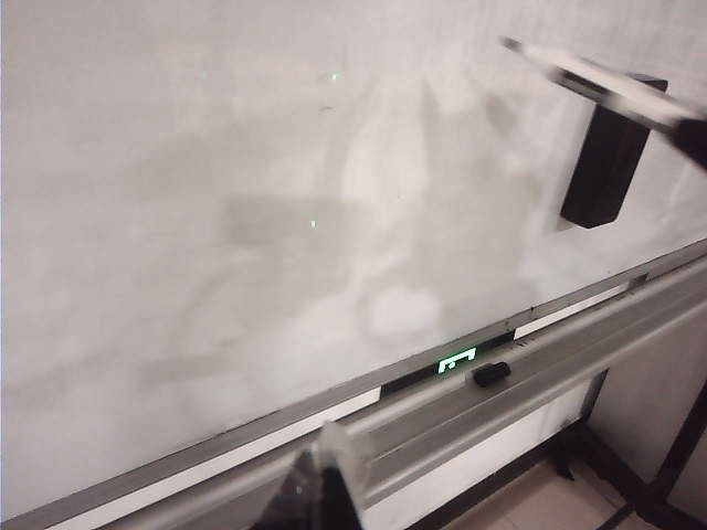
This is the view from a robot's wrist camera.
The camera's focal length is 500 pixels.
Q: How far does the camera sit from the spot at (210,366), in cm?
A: About 29.6 cm.
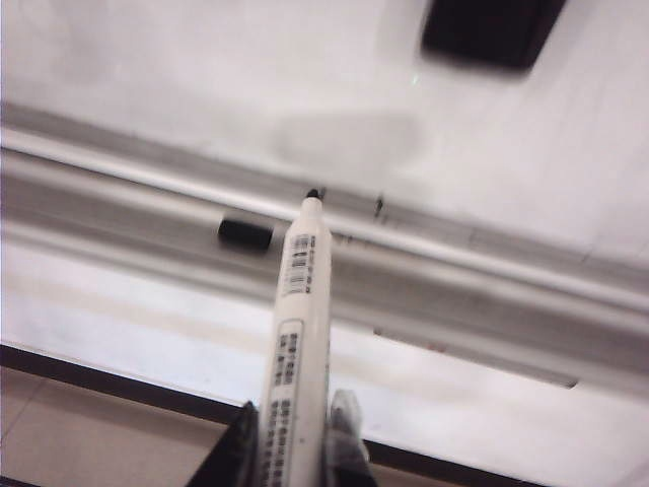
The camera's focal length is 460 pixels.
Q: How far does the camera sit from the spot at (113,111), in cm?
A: About 28.2 cm.
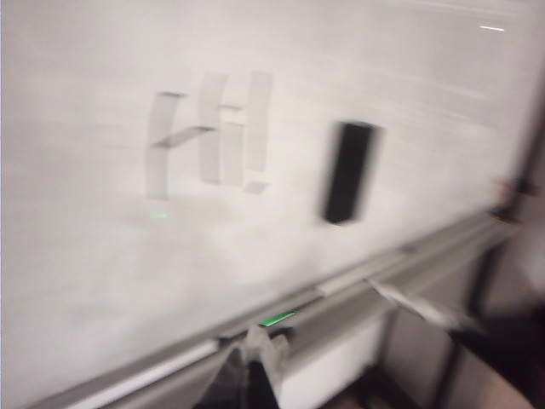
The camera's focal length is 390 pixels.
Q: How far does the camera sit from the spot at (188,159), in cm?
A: About 31.7 cm.
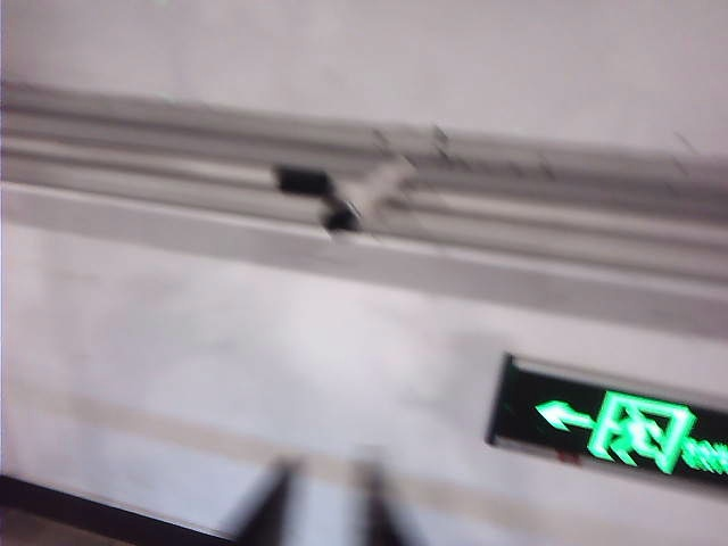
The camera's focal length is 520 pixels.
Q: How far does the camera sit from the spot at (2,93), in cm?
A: About 37.7 cm.
